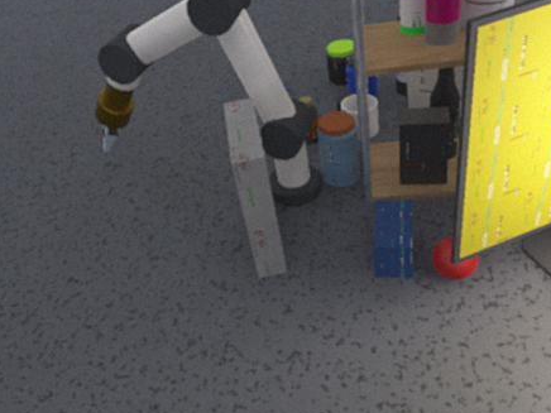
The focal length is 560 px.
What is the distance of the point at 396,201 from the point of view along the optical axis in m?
1.036

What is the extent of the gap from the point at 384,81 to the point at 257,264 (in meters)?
0.751

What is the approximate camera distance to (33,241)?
1221 millimetres

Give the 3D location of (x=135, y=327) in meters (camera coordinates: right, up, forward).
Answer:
(-0.249, -0.215, 0.996)

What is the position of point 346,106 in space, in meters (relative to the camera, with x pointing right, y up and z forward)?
(0.172, 0.242, 1.354)

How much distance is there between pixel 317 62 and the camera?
1671 mm

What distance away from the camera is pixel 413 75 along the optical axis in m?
1.319

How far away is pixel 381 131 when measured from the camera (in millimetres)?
1346

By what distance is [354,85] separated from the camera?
1.439 meters

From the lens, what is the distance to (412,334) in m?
0.906

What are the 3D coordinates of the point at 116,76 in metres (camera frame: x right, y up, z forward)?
(-0.316, 0.260, 1.098)

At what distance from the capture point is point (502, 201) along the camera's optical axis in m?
0.785

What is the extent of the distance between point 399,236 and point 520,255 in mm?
220

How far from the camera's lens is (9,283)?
1130 mm
